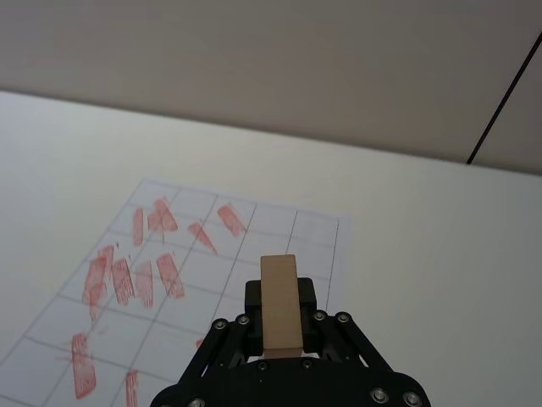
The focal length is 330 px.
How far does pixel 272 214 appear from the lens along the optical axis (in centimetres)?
30.3

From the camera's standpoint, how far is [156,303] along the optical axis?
0.24 metres

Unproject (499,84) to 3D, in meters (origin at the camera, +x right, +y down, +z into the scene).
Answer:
(0.224, -0.116, 0.322)

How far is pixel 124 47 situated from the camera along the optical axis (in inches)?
14.89

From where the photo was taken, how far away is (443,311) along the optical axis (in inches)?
9.69

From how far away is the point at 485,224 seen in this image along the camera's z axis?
30.4 centimetres

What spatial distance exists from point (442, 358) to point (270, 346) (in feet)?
0.49

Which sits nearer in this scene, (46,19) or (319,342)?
(319,342)

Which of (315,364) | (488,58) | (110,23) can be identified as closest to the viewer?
(315,364)

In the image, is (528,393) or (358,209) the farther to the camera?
(358,209)

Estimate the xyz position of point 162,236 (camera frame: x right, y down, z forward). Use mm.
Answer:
(-91, 28, 284)

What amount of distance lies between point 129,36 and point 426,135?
35.1cm

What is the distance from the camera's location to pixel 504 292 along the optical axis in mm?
258

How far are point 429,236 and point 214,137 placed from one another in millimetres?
242

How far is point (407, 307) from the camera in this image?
0.25 meters

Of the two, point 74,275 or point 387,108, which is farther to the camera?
point 387,108

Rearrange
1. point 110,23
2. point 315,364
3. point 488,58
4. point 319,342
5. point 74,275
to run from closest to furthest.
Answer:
1. point 315,364
2. point 319,342
3. point 74,275
4. point 488,58
5. point 110,23

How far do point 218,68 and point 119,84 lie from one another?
13.7 centimetres

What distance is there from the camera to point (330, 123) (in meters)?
0.39

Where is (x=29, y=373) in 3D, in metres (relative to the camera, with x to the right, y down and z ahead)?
(-0.153, 0.108, 0.211)

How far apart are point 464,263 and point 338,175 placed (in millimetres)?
137

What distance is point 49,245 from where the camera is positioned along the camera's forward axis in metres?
0.28

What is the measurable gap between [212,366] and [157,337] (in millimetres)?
126
